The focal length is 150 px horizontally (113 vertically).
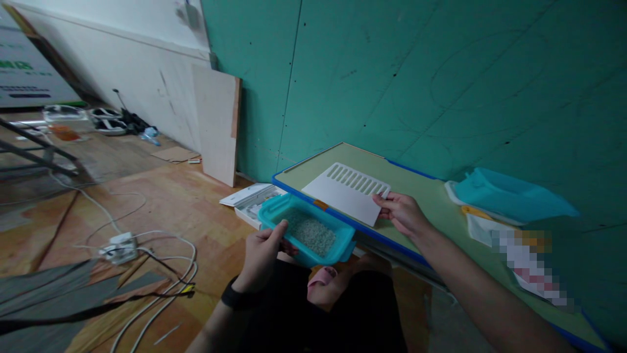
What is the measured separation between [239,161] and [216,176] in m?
0.24

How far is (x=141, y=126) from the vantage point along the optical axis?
1697mm

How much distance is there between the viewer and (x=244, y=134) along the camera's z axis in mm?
1039

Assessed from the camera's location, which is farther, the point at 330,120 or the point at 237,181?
the point at 237,181

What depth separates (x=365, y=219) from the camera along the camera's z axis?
31.7cm

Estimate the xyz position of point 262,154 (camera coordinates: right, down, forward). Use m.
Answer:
(-0.369, -0.192, 1.076)

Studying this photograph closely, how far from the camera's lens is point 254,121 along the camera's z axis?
909 millimetres

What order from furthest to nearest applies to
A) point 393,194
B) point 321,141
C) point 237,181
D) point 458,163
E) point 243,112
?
1. point 237,181
2. point 243,112
3. point 321,141
4. point 458,163
5. point 393,194

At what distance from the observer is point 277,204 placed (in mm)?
357

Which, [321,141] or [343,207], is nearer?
[343,207]

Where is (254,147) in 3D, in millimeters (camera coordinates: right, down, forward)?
(-422, -262, 1074)

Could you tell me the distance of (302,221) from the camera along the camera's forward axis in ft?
1.26

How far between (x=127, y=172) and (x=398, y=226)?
1937 millimetres

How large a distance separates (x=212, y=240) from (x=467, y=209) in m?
1.19

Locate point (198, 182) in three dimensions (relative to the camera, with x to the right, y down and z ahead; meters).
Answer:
(-0.920, 0.080, 1.216)

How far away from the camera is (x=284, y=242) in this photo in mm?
280

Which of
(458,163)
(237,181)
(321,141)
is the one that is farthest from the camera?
(237,181)

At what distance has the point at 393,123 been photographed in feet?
1.81

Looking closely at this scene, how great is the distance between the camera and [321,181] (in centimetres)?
34.3

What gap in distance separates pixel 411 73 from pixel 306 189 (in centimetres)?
54.3

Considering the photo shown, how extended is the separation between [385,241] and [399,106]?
1.778 ft

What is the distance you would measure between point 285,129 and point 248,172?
2.442 feet

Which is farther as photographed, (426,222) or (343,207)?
(343,207)
